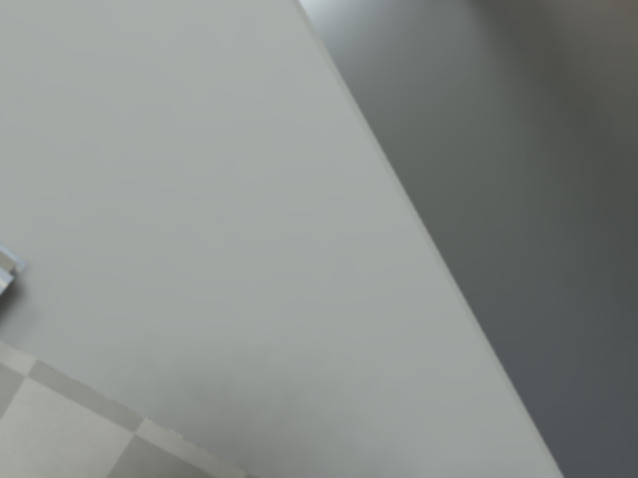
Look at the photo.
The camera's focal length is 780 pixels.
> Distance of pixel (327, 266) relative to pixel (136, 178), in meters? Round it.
0.06 m
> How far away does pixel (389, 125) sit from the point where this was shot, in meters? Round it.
1.16 m
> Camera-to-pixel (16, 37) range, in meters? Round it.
0.20 m
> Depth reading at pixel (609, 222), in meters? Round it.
1.23 m
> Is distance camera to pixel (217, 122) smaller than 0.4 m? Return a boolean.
true
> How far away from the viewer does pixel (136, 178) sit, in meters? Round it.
0.21 m
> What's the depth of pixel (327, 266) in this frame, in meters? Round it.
0.22 m
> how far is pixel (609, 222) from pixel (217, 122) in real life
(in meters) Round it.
1.13 m
